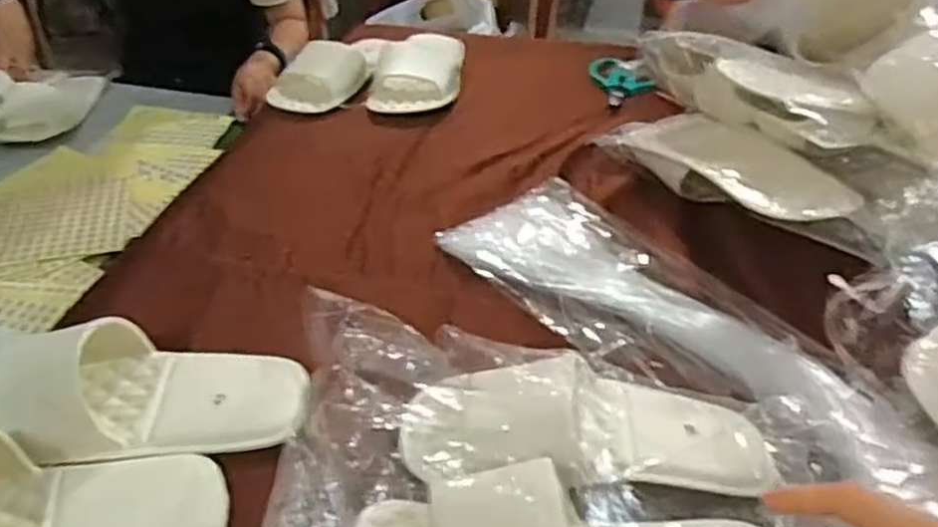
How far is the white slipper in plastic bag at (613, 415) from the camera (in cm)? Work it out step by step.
Endpoints: (399, 417), (762, 434)
Physical size ≈ 22.3 cm
Apparent size = √((762 − 399)² + (434 − 417)²) = 363 px
Focal length ≈ 770 px
Depth = focal length × physical size / apparent size = 770 × 22.3 / 363 = 47.3 cm
